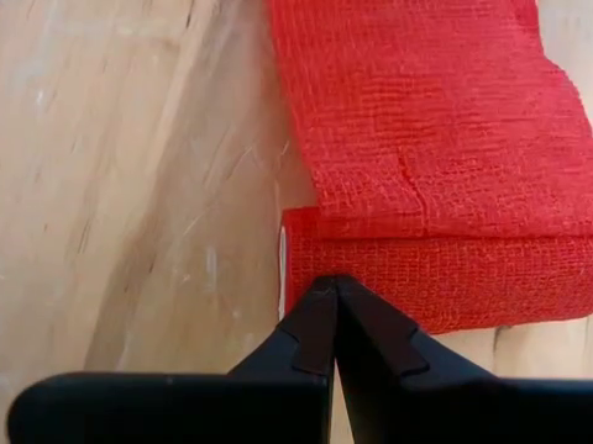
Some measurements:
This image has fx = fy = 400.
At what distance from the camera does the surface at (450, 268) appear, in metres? The z-distance from the camera to the surface at (450, 268) is 0.111 m.
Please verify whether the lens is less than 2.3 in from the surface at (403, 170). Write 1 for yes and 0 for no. 0
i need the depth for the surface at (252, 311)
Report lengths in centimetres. In this image, the depth of the surface at (252, 311) is roughly 11.0 cm.
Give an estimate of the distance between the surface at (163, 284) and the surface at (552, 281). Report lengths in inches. The distance separating the surface at (163, 284) and the surface at (552, 281) is roughly 4.3 in.
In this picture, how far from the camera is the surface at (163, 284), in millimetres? The surface at (163, 284) appears at a camera distance of 103 mm.
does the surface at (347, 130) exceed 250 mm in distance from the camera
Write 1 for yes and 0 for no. 0
